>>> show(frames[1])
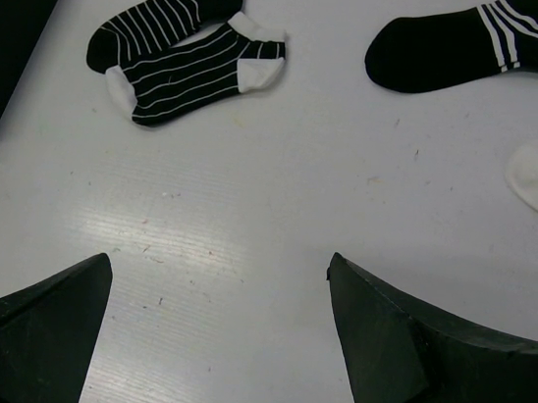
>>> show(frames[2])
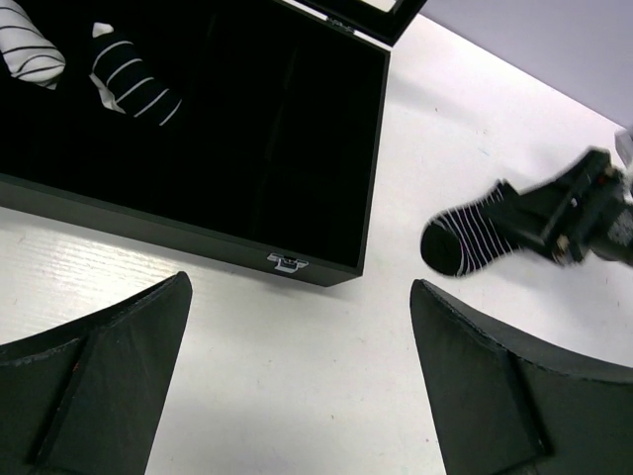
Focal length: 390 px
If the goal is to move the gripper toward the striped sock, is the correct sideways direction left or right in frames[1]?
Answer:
Left
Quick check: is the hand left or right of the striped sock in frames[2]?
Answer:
Right
